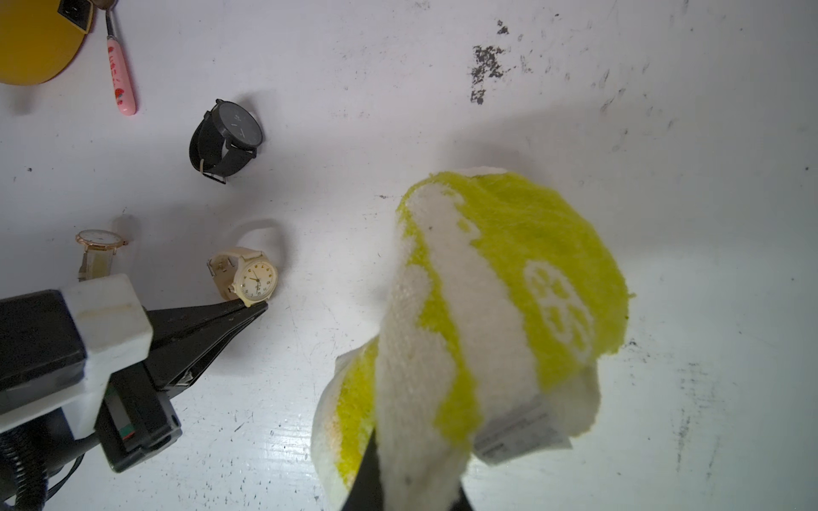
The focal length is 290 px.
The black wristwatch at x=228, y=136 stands 0.040 m high.
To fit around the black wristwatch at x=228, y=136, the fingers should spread 0.059 m.
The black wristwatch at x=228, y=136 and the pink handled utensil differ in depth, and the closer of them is the black wristwatch.
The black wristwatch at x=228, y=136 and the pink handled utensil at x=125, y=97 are 0.163 m apart.
